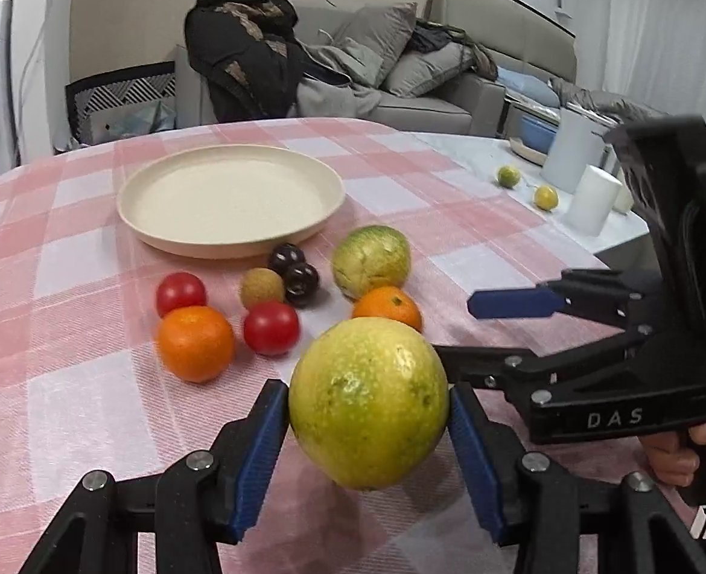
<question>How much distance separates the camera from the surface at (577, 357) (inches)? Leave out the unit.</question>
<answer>5.0</answer>
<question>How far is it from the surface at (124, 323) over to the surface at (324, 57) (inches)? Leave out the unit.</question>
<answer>49.3</answer>
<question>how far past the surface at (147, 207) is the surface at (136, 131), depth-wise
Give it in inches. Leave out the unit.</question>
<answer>41.3</answer>
